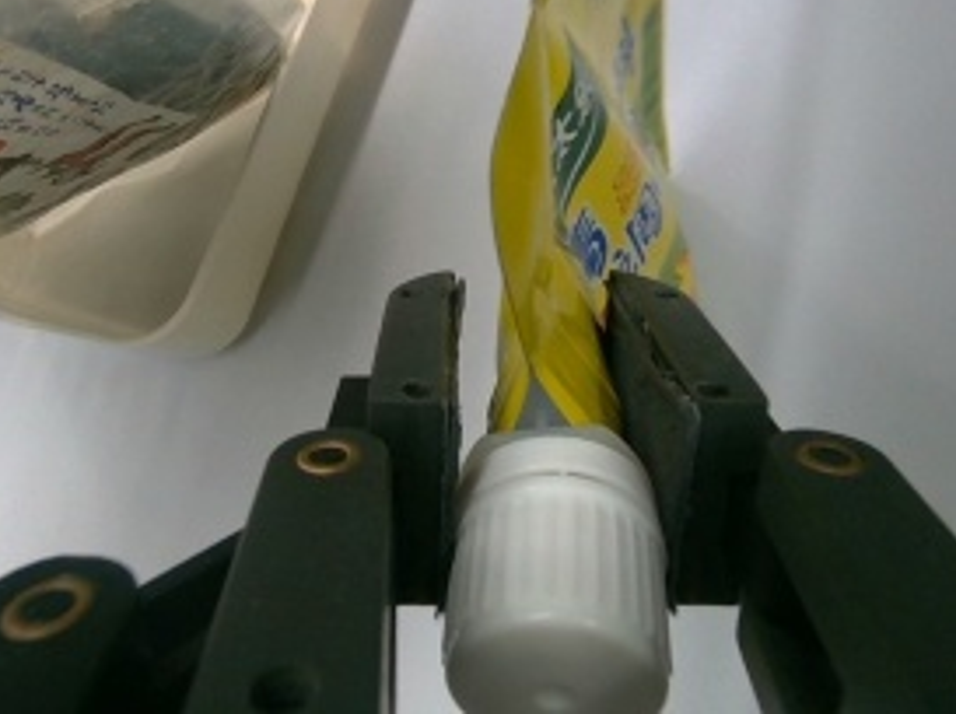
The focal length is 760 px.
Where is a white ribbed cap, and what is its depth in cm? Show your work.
Location: (558, 607)
Edges: (453, 570), (663, 570)
Size in pixels = 663 - 453 = 210 px
True size ≈ 2.1 cm
Depth = focal length × true size / size in pixels = 760 × 2.1 / 210 = 7.6 cm
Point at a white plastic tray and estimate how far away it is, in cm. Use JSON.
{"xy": [134, 267], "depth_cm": 31.6}
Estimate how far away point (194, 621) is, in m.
0.069
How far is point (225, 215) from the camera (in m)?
0.256
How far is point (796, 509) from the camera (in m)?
0.066
